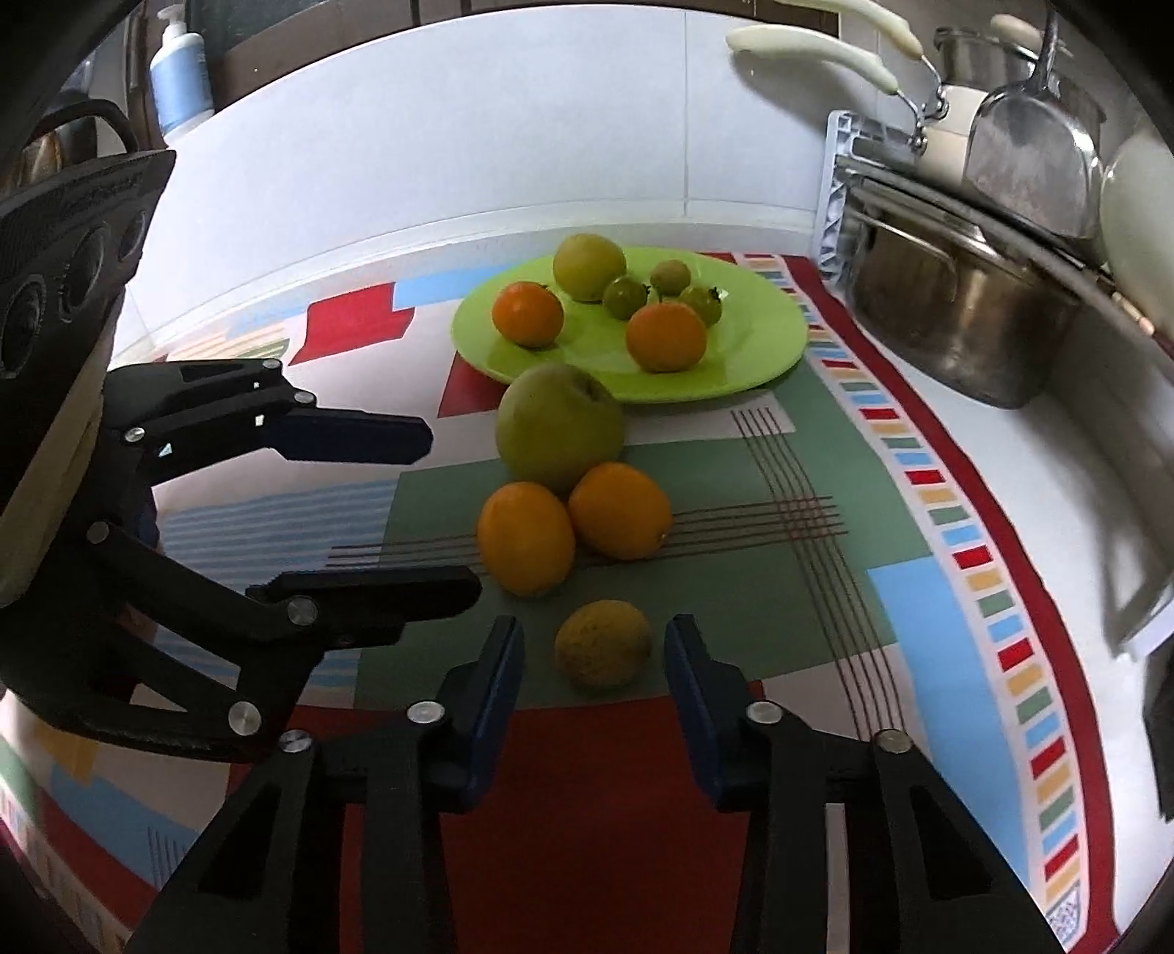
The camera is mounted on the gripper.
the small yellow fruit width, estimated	0.03 metres
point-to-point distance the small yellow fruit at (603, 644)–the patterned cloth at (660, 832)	0.06 metres
